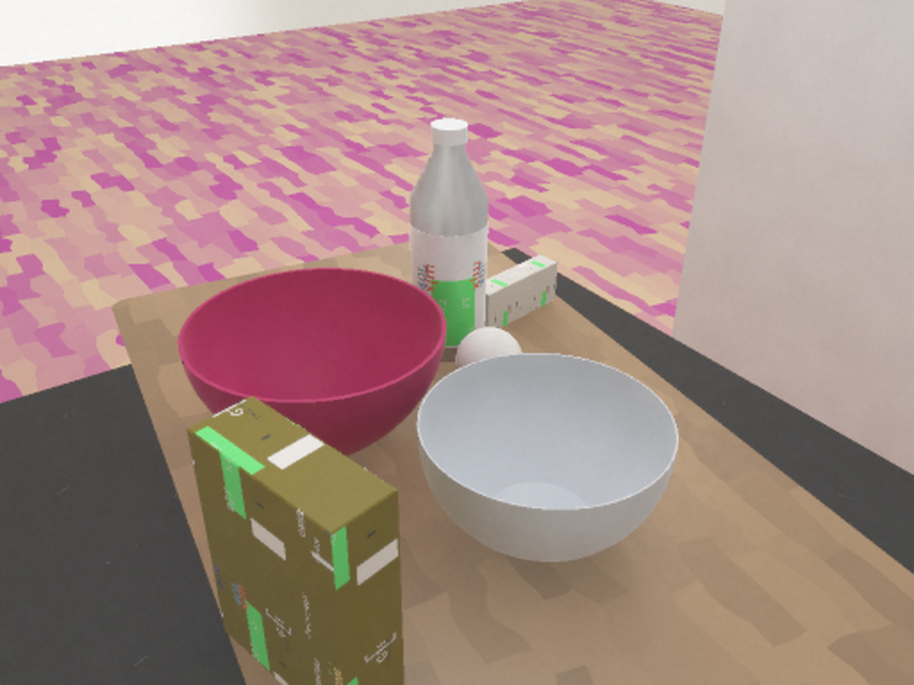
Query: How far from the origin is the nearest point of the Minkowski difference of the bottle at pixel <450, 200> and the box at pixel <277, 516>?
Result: 288 mm
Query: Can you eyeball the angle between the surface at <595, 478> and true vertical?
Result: 49 deg
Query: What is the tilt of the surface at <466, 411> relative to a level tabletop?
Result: 71 deg
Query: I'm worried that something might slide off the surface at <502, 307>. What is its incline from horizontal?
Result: 90 deg
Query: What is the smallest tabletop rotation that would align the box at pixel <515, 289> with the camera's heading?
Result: 45 deg
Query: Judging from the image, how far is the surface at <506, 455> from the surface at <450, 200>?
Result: 212 mm
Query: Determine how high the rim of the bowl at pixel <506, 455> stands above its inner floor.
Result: 83 mm
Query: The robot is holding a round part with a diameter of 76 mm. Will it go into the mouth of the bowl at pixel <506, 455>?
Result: yes
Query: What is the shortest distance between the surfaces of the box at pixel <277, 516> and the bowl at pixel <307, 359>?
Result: 75 mm
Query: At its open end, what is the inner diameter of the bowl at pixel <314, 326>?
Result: 190 mm
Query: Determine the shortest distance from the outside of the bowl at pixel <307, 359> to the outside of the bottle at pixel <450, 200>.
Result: 34 mm
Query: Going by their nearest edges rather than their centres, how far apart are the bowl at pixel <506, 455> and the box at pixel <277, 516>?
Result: 80 mm
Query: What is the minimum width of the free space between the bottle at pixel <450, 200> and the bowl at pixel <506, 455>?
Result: 129 mm
